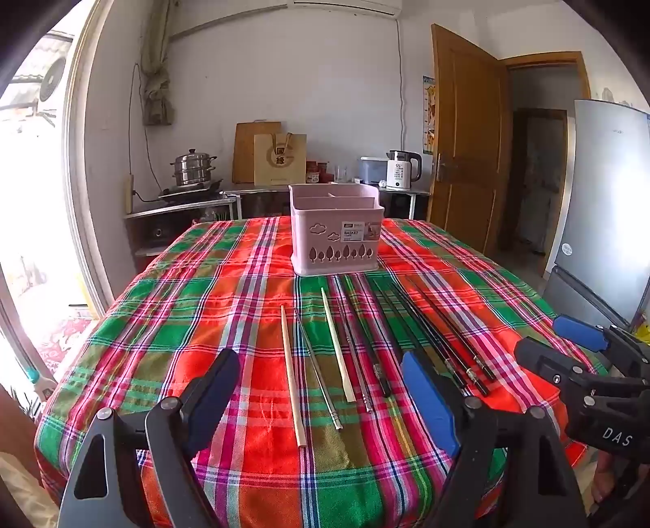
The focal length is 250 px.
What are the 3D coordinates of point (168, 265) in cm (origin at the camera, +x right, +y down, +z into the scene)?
(-30.5, -3.7, 42.9)

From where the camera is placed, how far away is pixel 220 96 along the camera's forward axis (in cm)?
126.4

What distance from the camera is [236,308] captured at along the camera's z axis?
12.45 inches

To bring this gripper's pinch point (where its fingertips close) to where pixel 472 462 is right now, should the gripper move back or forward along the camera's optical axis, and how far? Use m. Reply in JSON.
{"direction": "back", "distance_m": 0.086}

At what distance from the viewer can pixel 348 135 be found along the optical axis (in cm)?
152.9

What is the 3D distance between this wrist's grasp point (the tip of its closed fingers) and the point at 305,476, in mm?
103

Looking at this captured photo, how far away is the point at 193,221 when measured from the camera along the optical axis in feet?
4.25

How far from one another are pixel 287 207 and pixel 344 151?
0.57 meters

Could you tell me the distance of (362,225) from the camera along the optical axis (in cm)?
39.0

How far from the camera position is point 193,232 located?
24.17 inches

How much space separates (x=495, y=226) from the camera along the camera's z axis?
5.353 ft

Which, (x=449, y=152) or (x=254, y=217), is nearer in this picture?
(x=449, y=152)

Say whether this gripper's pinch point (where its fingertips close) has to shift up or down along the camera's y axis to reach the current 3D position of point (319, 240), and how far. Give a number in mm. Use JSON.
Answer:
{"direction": "up", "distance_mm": 104}

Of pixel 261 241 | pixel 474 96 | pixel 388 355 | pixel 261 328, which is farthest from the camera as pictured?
pixel 474 96

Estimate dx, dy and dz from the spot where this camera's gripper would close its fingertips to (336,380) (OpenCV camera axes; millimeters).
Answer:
(14, 56, 94)

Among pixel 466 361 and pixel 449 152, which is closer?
pixel 466 361

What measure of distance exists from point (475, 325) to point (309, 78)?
1.82 meters

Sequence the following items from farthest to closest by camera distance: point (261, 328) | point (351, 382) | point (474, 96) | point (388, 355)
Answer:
point (474, 96)
point (261, 328)
point (388, 355)
point (351, 382)

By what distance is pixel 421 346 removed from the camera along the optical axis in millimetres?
259

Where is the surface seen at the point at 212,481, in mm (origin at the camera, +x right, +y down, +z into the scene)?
(-79, 142, 124)

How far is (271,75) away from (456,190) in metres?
1.49

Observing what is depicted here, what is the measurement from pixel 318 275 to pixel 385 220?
426 millimetres

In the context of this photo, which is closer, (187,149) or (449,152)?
(449,152)

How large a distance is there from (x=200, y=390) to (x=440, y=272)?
43.4 centimetres

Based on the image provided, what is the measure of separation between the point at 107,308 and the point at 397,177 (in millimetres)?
1855

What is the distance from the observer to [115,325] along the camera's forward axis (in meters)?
0.26

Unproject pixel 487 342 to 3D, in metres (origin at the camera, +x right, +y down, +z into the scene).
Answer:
(0.208, 0.074, 0.259)
